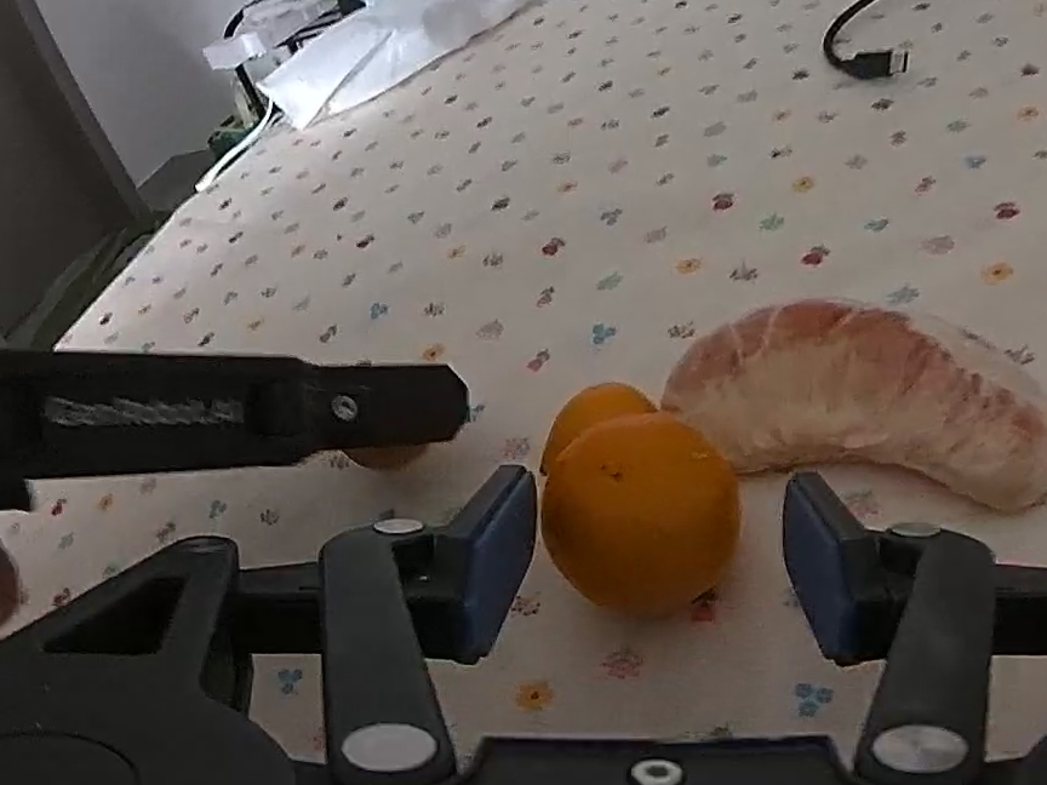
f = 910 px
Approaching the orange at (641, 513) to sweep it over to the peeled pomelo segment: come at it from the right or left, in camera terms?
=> Left
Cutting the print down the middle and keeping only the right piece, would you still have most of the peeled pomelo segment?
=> Yes
